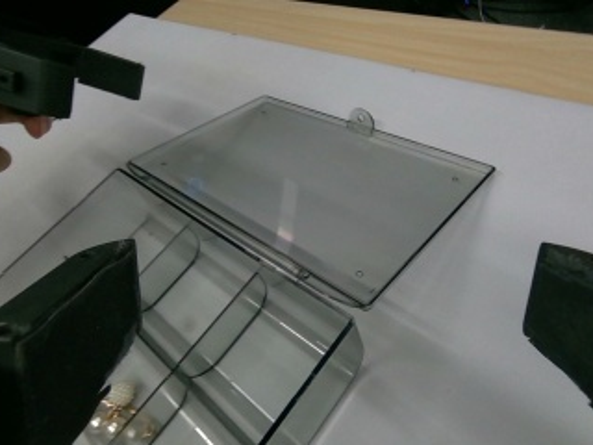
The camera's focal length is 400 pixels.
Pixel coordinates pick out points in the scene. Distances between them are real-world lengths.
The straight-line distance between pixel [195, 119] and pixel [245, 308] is 19.5 centimeters.
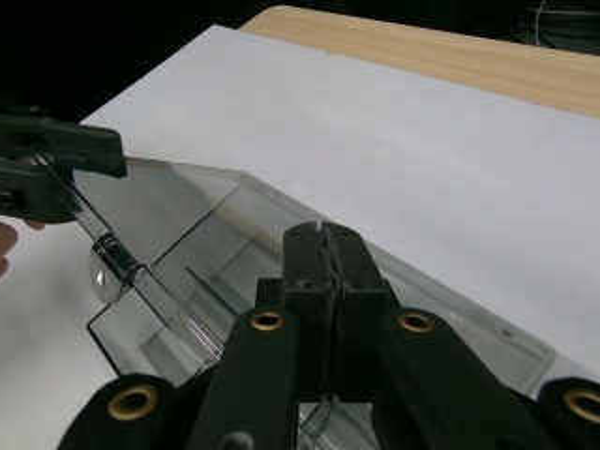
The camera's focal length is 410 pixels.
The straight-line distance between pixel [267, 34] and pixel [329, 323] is 51.3 centimeters.
